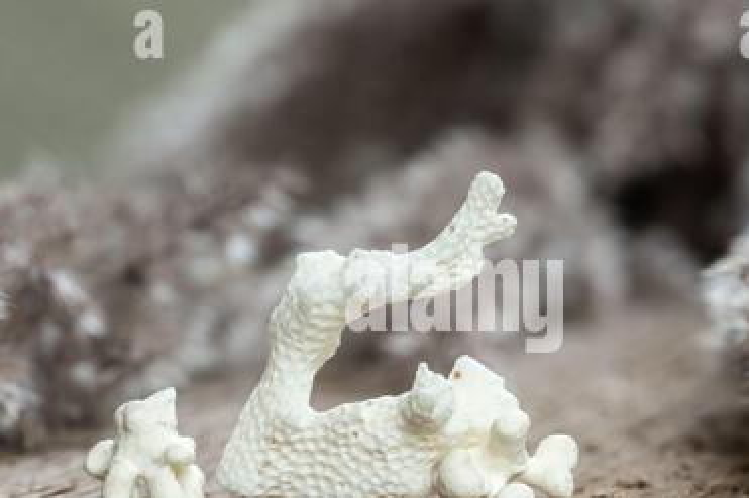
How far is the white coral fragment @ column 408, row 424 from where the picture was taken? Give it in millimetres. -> 220 millimetres
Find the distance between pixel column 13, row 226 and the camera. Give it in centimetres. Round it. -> 28 centimetres
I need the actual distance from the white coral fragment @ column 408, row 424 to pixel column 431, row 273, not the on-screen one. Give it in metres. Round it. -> 0.02 metres
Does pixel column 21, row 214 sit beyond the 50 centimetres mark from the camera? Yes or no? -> no
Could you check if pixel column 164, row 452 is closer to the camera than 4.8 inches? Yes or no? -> no
